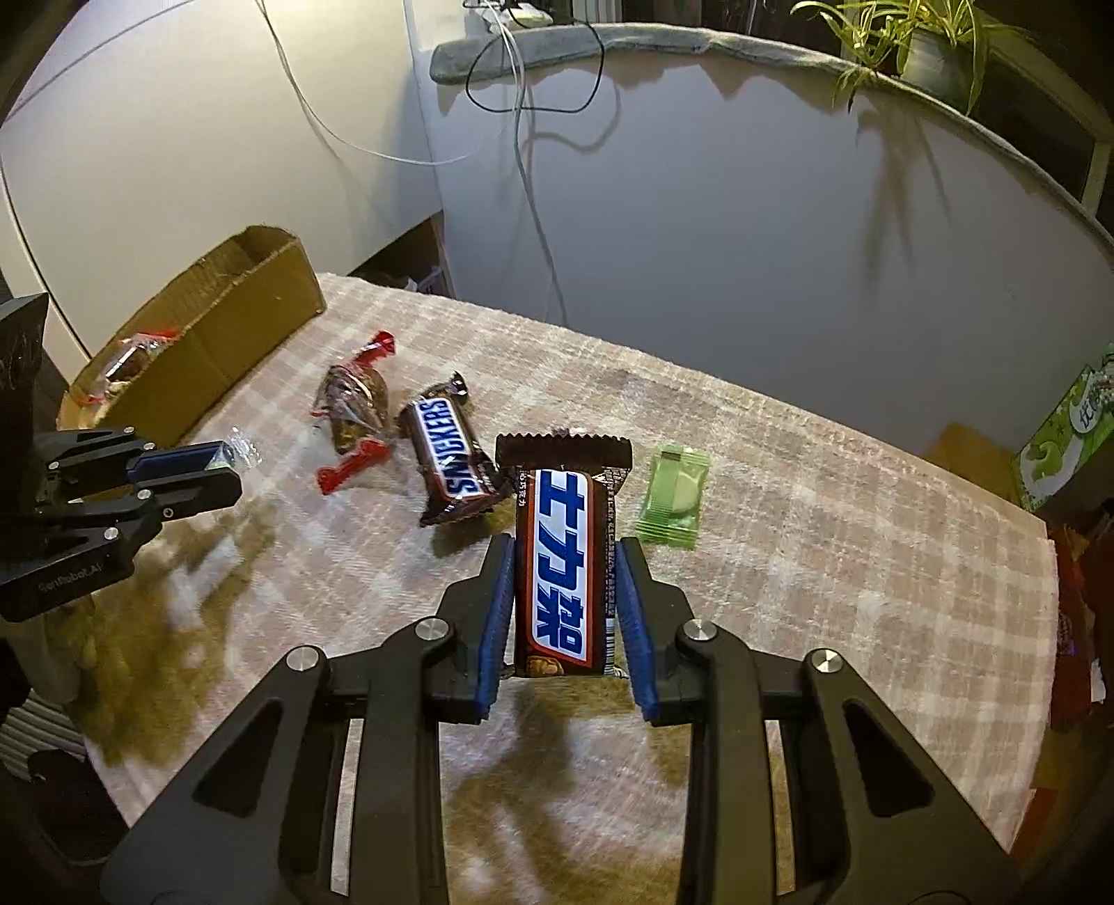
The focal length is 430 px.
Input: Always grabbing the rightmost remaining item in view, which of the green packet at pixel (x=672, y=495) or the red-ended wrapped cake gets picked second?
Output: the red-ended wrapped cake
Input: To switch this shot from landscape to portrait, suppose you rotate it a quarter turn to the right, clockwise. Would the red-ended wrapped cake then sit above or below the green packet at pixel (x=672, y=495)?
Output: above
